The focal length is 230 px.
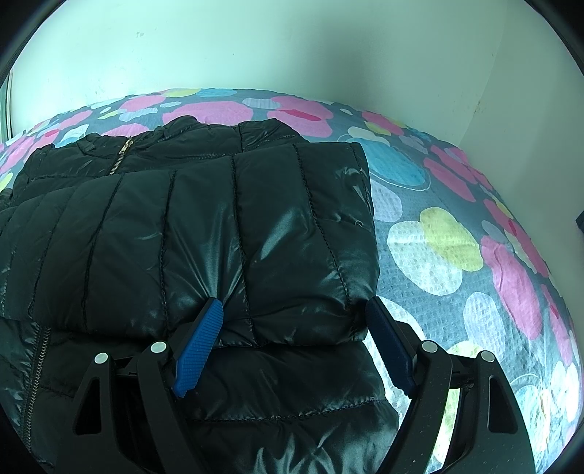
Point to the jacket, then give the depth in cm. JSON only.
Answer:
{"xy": [219, 233], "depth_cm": 12.5}

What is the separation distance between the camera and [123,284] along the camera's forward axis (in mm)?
91

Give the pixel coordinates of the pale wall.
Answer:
(292, 47)

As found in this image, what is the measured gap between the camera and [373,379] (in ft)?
0.30

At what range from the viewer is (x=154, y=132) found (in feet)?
0.63

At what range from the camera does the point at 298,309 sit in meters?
0.11

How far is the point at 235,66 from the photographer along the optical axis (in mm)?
416

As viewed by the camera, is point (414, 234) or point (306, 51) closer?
point (414, 234)

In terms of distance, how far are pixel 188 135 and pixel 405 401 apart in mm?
285

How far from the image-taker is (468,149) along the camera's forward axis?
0.59 m

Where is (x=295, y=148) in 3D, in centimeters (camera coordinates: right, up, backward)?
(0.0, 7.8, -17.1)

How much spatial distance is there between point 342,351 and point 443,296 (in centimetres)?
11.3

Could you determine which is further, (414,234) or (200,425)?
(414,234)

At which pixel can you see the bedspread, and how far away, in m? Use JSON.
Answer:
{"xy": [456, 255], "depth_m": 0.193}

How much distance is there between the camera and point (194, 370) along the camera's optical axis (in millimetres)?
71

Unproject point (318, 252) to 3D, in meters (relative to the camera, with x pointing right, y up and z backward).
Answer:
(0.013, -0.005, -0.125)

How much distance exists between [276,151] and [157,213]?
0.10 meters

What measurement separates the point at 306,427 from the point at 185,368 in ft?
0.18

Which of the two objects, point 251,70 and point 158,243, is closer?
point 158,243

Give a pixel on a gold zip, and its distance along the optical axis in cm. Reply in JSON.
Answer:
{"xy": [122, 155], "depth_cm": 17.3}

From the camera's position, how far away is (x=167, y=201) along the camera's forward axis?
0.426 feet
